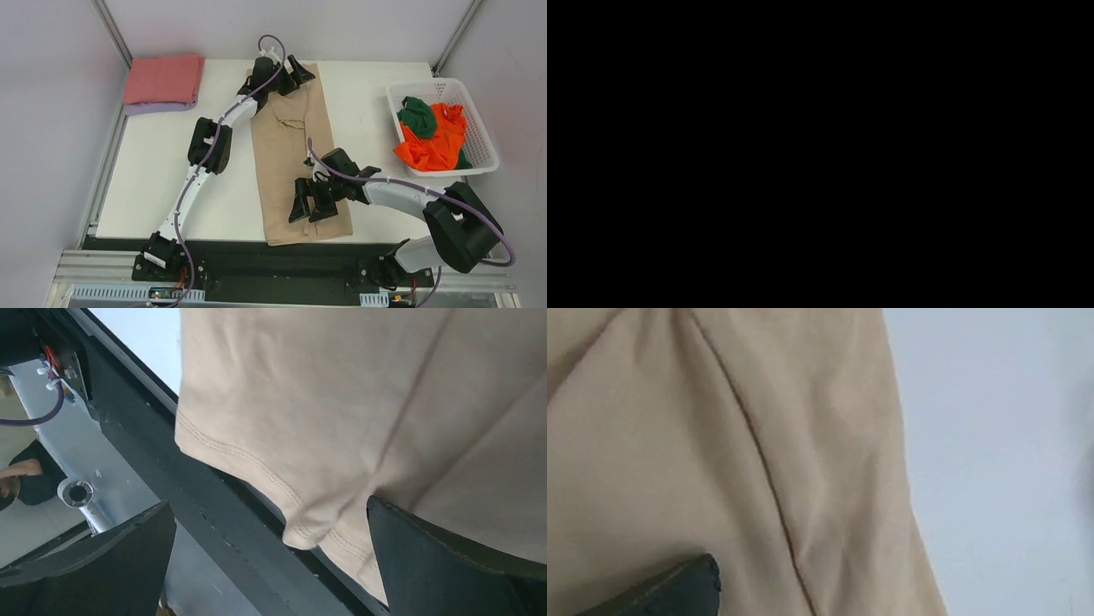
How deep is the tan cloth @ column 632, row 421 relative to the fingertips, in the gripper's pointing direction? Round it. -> Around 2 cm to go.
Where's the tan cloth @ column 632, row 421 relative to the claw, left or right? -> Left, that's it.
